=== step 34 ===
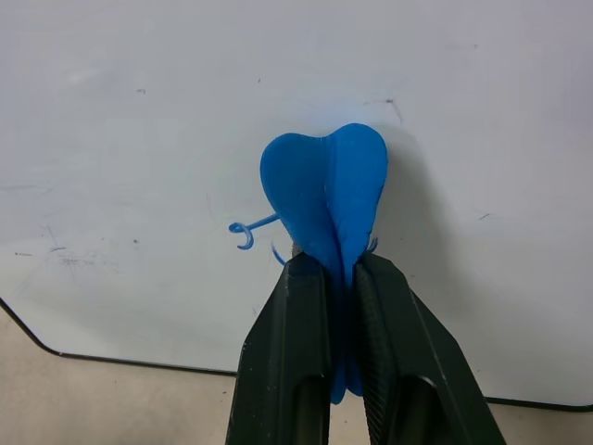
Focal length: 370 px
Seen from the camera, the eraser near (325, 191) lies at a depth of 9.5 cm.
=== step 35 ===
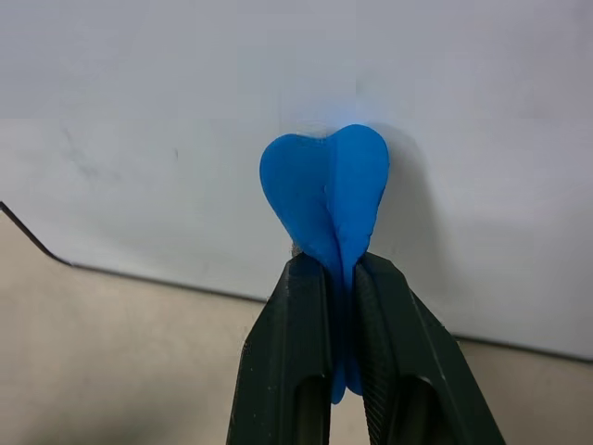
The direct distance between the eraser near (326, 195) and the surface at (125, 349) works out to 15.2 cm.
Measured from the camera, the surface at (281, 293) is 7.3 cm away.
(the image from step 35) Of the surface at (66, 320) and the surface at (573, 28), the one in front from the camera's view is the surface at (573, 28).
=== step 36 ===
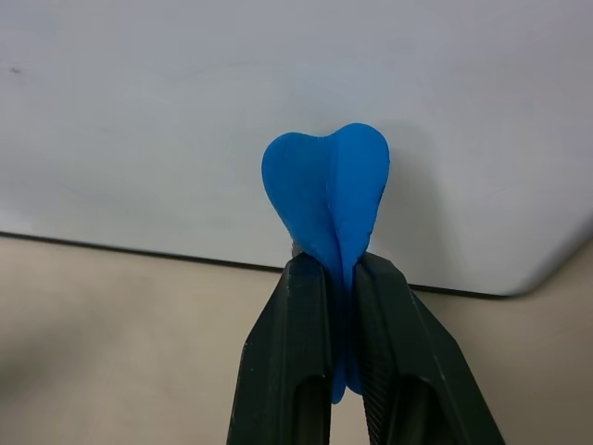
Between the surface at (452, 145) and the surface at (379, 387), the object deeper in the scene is the surface at (452, 145).
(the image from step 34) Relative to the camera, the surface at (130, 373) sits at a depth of 20.9 cm.
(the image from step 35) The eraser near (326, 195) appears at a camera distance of 9.3 cm.
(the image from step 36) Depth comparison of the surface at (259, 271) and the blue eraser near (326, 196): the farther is the surface at (259, 271).
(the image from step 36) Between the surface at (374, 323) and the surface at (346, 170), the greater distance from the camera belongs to the surface at (346, 170).
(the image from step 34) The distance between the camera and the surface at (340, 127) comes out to 10.1 cm.
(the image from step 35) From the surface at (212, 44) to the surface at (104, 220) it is 10.6 cm.
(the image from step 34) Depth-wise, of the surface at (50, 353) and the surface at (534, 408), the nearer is the surface at (534, 408).
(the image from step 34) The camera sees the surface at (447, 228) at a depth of 11.4 cm.
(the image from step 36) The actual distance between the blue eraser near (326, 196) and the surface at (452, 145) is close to 4.8 cm.
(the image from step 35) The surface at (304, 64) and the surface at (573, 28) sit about 5.7 cm from each other.
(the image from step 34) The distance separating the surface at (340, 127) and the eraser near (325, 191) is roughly 2.0 cm.
